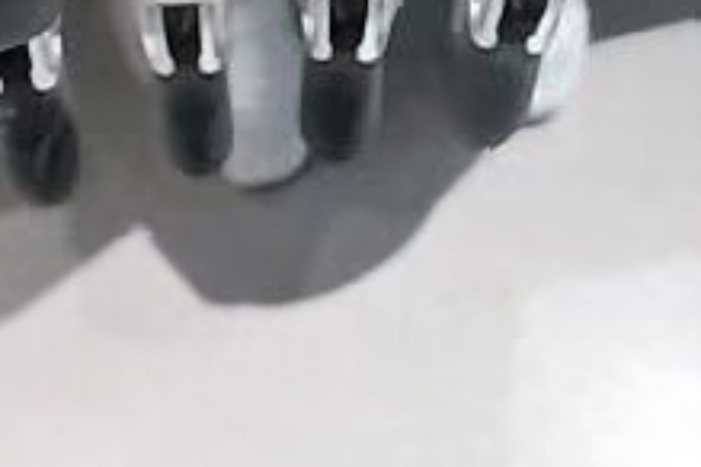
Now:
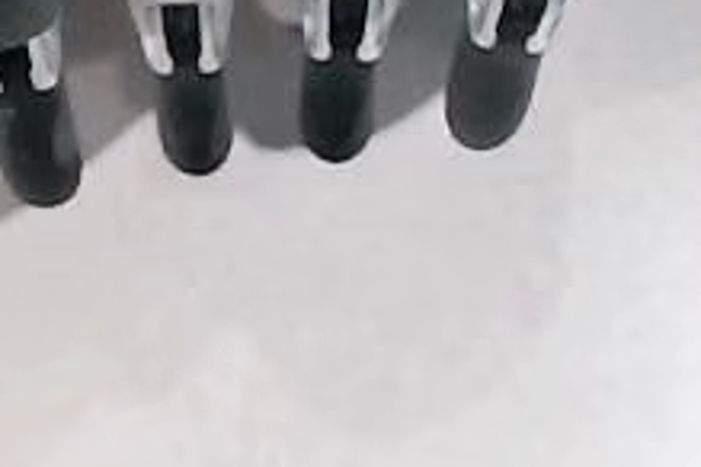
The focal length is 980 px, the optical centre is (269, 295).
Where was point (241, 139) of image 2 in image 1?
[186, 294]
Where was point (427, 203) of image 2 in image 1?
[372, 372]
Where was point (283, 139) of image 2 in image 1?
[228, 297]
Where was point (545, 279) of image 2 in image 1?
[489, 458]
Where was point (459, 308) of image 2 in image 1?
out of view
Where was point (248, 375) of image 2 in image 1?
out of view
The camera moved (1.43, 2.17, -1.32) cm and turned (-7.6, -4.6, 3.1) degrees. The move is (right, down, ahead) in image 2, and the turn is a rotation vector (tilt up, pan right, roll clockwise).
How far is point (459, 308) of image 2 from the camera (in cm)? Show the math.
Match in image 1: out of view, so can't triangulate
Depth by eye ≈ 61.1 cm
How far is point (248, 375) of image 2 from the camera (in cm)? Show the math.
Match in image 1: out of view, so can't triangulate
Depth by eye ≈ 64.2 cm
